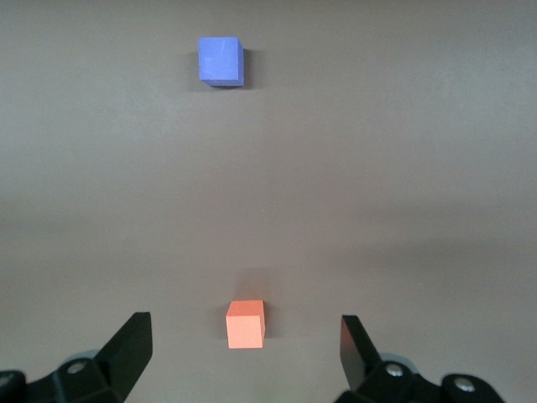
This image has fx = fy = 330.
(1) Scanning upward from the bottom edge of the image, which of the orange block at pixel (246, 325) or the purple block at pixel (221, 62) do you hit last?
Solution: the purple block
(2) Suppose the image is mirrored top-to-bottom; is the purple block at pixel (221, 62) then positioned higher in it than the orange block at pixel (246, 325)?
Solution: no
